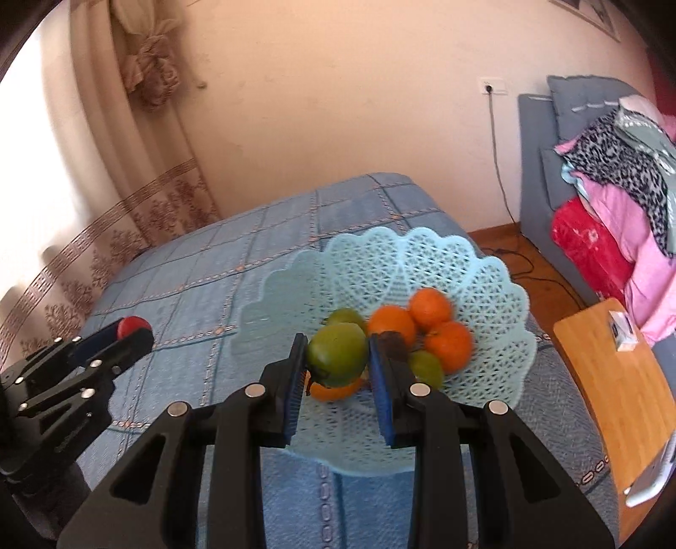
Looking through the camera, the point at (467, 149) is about 108.1 cm away.
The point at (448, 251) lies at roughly 21.8 cm from the camera.
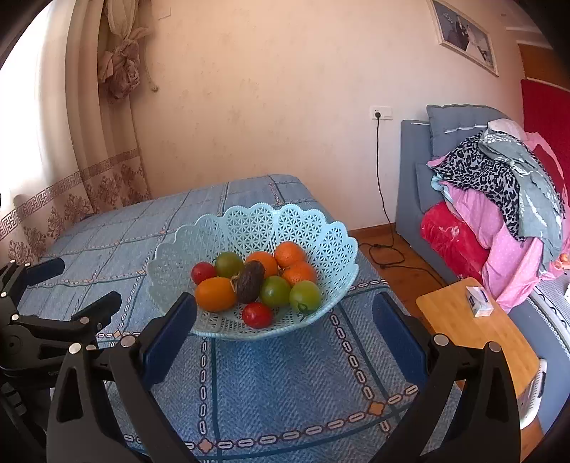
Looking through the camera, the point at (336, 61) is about 98.1 cm away.
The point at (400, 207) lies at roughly 146.0 cm from the camera.
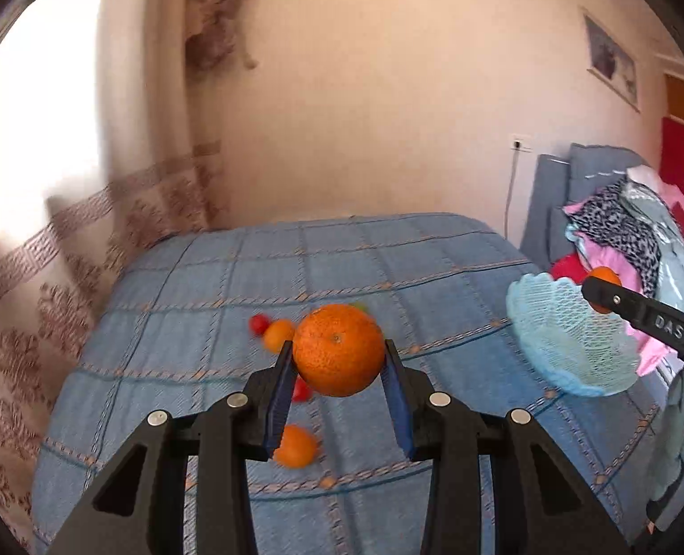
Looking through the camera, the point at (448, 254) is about 47.4 cm away.
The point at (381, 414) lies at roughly 23.9 cm from the camera.
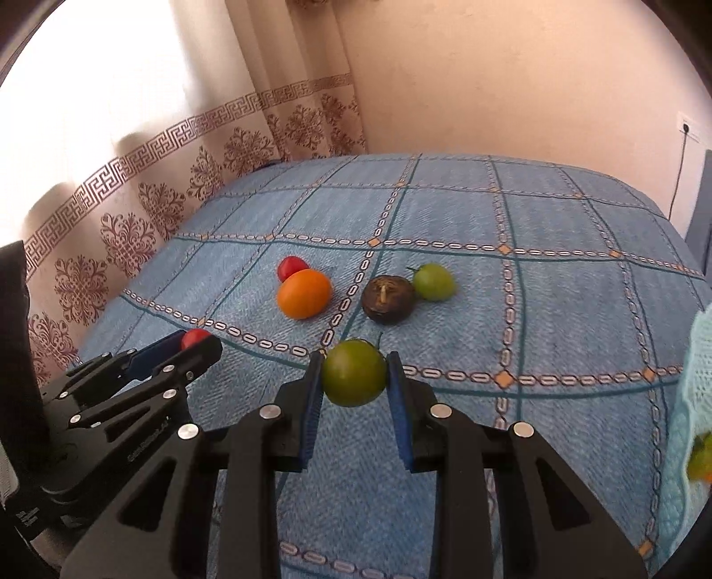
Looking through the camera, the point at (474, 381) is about 14.9 cm away.
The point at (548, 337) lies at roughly 15.2 cm from the camera.
